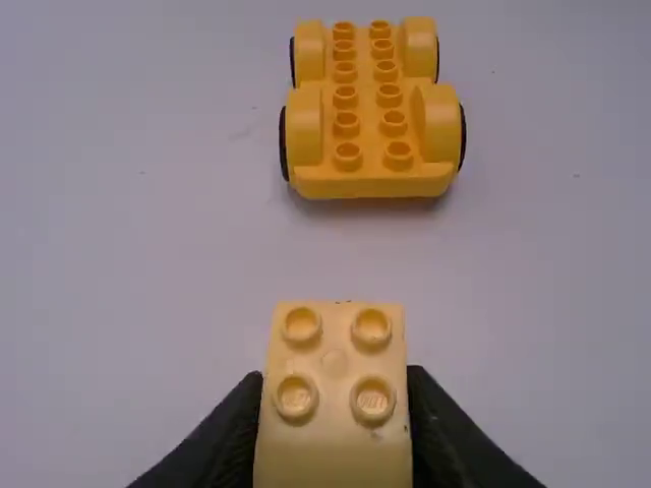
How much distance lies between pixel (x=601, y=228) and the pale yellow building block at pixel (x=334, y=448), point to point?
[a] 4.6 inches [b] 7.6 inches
a

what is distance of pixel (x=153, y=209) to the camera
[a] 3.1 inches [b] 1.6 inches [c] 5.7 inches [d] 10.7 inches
c

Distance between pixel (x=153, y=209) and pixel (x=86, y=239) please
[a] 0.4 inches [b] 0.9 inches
b

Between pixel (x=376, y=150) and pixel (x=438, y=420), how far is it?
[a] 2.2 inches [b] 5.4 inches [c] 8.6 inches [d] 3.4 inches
d

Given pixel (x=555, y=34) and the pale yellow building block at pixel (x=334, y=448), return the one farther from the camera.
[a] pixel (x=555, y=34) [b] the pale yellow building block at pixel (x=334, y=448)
a

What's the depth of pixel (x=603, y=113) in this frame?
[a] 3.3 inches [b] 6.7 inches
b

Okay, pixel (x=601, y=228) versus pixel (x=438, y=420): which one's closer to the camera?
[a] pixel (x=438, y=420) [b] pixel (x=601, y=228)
a

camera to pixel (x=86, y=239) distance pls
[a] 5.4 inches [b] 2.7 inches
a

